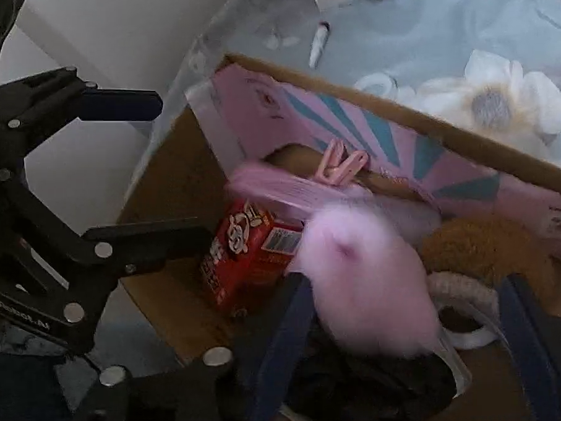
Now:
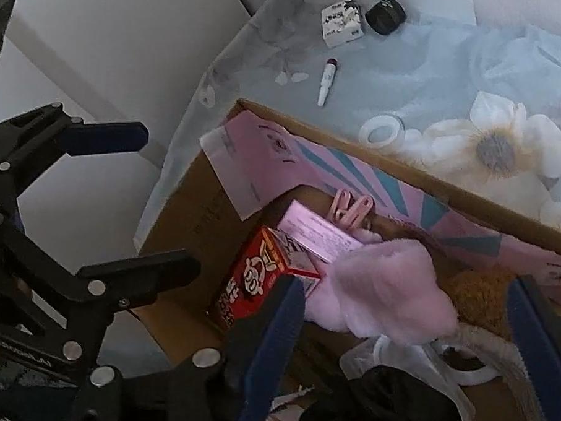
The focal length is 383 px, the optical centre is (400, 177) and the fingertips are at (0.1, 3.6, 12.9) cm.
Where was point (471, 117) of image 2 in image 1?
[466, 74]
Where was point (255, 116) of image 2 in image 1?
[243, 69]
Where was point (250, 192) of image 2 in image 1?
[237, 148]
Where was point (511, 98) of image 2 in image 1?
[506, 56]
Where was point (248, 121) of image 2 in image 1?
[236, 74]
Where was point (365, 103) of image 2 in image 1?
[358, 63]
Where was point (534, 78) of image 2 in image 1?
[530, 39]
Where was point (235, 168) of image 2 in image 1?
[221, 123]
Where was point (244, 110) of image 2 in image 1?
[232, 63]
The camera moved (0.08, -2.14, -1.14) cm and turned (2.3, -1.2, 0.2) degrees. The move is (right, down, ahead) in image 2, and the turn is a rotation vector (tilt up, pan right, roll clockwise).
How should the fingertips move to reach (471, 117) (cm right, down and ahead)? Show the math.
In image 1: (466, 74)
Lens distortion: too large to triangulate
Depth by eye ≈ 32.2 cm
Right of the camera = (x - centre x) × depth / focal length = (471 - 400) × 32.2 / 383 = 6.0 cm
Down from the camera = (y - centre y) × depth / focal length = (117 - 177) × 32.2 / 383 = -5.0 cm
From the fingertips = (right, down, depth) - fingertips = (6.0, -5.0, 32.2) - (0.1, 3.6, 12.9) = (5.9, -8.6, 19.3) cm
Between the fingers? no
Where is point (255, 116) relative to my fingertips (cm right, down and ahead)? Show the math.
In image 1: (243, 69)
Lens distortion: too large to triangulate
Depth by eye ≈ 25.2 cm
Right of the camera ≈ -10.1 cm
Down from the camera ≈ -4.2 cm
From the fingertips = (right, down, depth) - fingertips = (-10.1, -4.2, 25.2) - (0.1, 3.6, 12.9) = (-10.2, -7.8, 12.3) cm
Between the fingers? no
